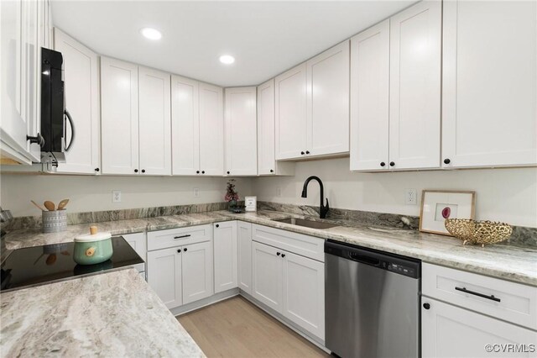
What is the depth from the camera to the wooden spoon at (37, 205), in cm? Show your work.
Edge pixels: (30, 200), (46, 210)
Physical size parallel to the image plane ≈ 16.0 cm
Size in the image = √((46 - 30)² + (210 - 200)²) = 19 px
Focal length ≈ 250 px
Depth = focal length × physical size / size in the image = 250 × 16.0 / 19 = 210.5 cm
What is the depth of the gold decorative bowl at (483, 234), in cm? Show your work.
Edge pixels: (445, 227), (512, 232)
Physical size parallel to the image plane ≈ 37.3 cm
Size in the image = √((512 - 445)² + (232 - 227)²) = 67 px
Depth = focal length × physical size / size in the image = 250 × 37.3 / 67 = 139.2 cm
